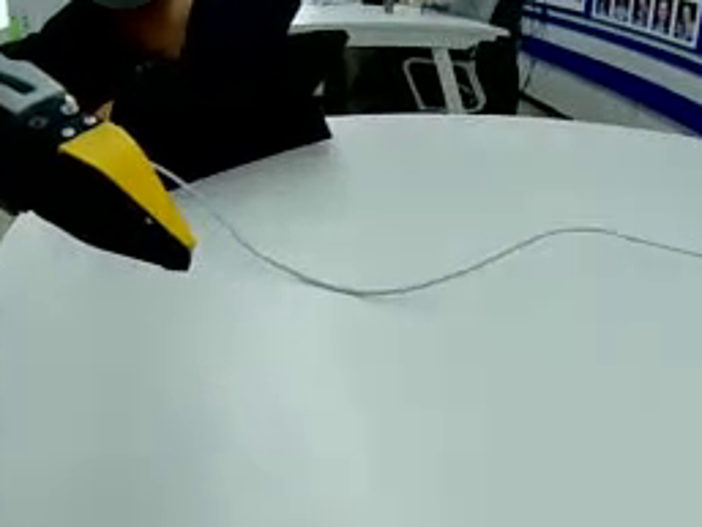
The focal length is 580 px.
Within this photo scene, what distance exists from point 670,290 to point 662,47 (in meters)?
2.930

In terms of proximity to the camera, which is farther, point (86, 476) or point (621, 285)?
point (621, 285)

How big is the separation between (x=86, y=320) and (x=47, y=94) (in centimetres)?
19.5

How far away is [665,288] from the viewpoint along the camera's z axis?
0.349 m

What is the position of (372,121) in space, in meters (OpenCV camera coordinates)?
(0.024, -0.168, 0.663)

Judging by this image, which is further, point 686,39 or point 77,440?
point 686,39

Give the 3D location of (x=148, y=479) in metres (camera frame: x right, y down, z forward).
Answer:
(-0.083, 0.083, 0.211)

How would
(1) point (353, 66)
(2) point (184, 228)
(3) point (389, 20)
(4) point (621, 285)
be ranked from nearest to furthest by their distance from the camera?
1. (2) point (184, 228)
2. (4) point (621, 285)
3. (3) point (389, 20)
4. (1) point (353, 66)

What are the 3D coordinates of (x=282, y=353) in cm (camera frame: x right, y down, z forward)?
(-3.4, 4.4, 28.1)

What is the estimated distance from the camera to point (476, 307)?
317 millimetres

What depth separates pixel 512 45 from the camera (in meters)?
2.272

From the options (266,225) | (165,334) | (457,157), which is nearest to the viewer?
(165,334)

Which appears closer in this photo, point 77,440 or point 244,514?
point 244,514

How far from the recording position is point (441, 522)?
19.2 centimetres

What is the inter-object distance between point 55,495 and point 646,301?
343mm

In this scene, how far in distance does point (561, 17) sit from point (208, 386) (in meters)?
3.977

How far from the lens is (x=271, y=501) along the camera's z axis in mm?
202

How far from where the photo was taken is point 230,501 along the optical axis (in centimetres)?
20.1

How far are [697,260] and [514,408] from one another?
0.253 metres

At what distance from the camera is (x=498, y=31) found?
6.482 ft

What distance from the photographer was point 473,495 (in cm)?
20.3

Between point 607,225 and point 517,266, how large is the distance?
12.4 cm

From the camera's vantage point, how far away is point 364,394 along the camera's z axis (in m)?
0.254
